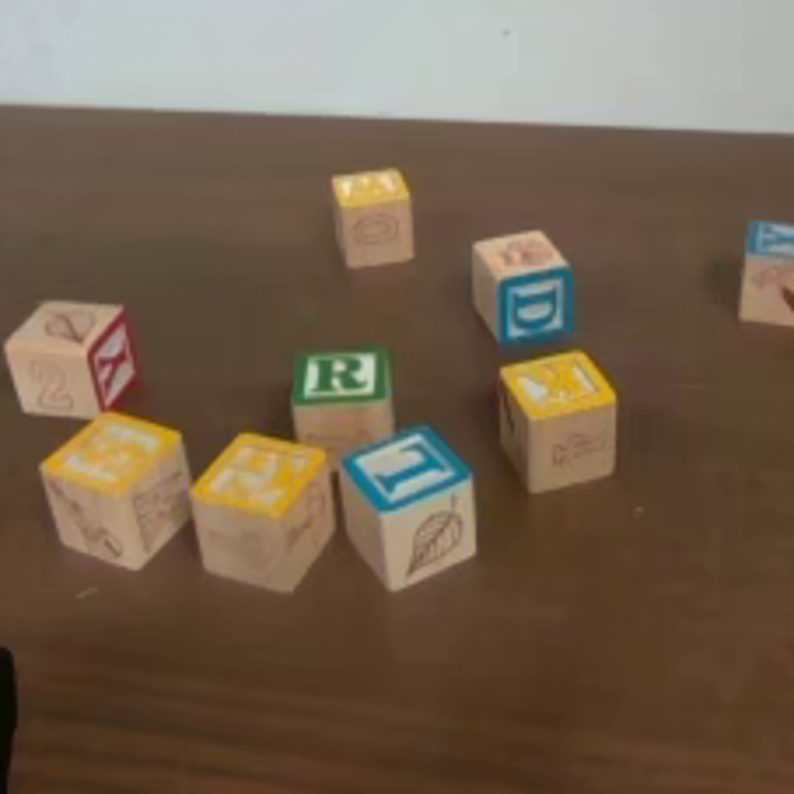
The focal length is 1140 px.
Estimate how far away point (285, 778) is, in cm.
27.9
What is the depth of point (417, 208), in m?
0.559
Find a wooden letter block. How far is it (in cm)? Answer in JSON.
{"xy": [113, 477], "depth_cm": 33.1}
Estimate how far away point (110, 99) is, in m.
0.670
